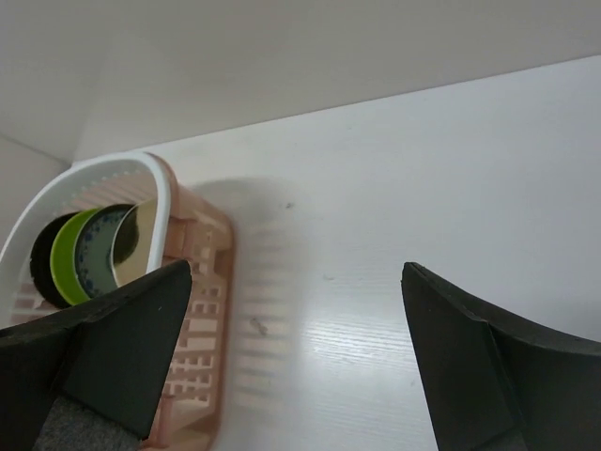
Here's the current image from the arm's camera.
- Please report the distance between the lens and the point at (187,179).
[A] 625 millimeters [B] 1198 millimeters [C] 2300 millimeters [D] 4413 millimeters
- A
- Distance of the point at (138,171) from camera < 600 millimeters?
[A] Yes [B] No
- A
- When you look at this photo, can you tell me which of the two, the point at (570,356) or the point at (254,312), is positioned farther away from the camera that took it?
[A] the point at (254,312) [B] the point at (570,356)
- A
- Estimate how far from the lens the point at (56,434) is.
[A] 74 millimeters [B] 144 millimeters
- A
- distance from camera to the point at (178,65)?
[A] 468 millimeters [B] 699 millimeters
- A
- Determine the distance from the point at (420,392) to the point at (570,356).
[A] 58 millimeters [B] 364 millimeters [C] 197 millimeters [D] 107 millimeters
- B
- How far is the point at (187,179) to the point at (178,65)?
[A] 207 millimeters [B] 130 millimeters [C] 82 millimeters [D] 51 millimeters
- A
